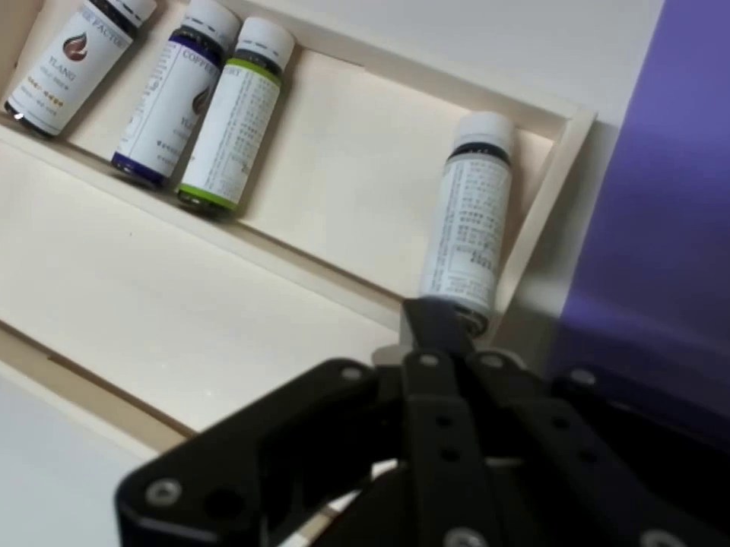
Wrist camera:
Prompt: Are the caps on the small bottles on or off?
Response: The white caps are on the bottles.

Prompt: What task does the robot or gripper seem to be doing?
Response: It seems to be picking up or placing small bottles in a wooden tray.

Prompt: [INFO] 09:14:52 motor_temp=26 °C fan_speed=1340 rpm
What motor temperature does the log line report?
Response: The log line reports a motor temperature of 26 °C.

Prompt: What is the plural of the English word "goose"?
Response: The plural of "goose" is "geese".

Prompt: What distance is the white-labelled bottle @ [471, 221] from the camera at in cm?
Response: About 18.3 cm

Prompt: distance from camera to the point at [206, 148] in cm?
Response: About 21.3 cm

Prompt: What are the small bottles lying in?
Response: The small bottles are lying in a shallow, light-coloured wooden tray.

